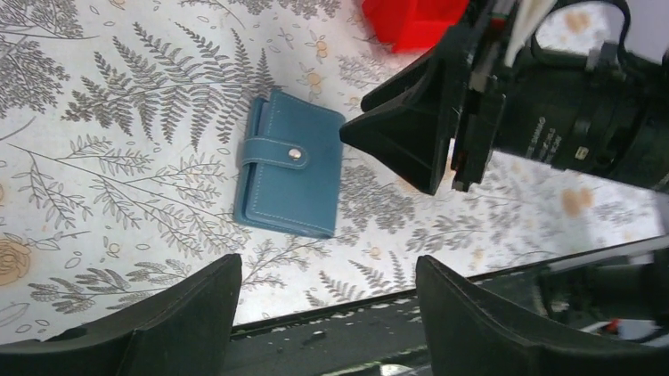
- The blue wallet at (289, 178) — how wide is it in reality?
A: 4.6 centimetres
B: 2.7 centimetres
C: 13.3 centimetres
D: 7.8 centimetres
- D
